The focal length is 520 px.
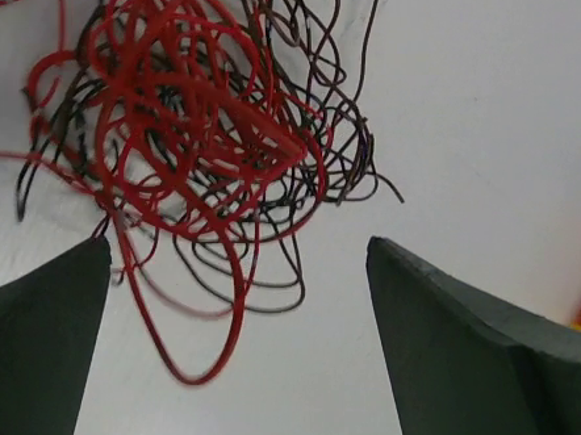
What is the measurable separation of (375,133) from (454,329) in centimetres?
19.8

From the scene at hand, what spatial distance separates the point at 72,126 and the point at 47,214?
34 mm

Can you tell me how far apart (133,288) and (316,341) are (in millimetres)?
133

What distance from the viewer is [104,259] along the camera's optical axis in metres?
0.138

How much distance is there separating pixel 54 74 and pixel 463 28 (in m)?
0.226

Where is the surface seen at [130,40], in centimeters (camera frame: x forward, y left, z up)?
(16.8, 5.4, 6.0)

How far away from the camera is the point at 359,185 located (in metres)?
0.285

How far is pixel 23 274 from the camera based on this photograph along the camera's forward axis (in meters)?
0.184

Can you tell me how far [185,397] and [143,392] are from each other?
26 mm

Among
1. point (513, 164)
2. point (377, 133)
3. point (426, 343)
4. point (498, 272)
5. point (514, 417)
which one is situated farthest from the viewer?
point (498, 272)

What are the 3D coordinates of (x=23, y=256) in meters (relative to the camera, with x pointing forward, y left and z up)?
(0.182, 0.098, -0.015)

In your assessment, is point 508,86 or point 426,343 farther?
point 508,86

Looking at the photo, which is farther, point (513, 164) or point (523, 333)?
point (513, 164)

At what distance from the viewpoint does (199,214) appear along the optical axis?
222mm

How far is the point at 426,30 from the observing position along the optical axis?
27.4cm

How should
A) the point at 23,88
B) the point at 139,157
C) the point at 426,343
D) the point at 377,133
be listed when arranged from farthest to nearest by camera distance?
1. the point at 377,133
2. the point at 139,157
3. the point at 23,88
4. the point at 426,343

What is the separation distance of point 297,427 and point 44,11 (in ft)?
0.921

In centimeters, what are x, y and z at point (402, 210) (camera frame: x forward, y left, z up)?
(31.9, -6.7, 0.4)

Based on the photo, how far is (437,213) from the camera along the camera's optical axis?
1.131 ft

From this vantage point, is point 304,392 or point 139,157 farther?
point 304,392

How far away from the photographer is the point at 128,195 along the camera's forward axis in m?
0.192

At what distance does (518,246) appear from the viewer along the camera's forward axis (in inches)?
17.32

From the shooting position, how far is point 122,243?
20.5 cm
